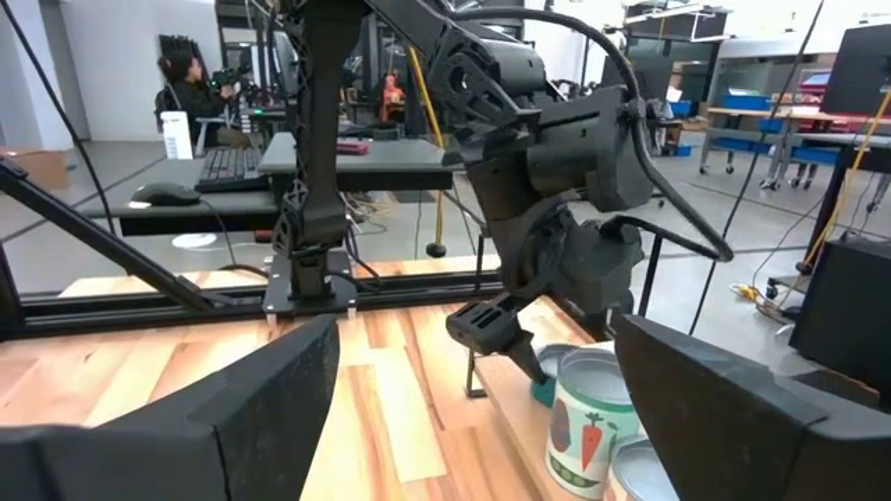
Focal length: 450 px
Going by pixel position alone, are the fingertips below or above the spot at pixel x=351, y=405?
above

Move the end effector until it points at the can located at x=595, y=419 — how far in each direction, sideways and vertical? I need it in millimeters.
right by 87 / down by 147

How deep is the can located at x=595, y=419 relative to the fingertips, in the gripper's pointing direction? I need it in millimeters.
138

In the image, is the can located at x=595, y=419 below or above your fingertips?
below

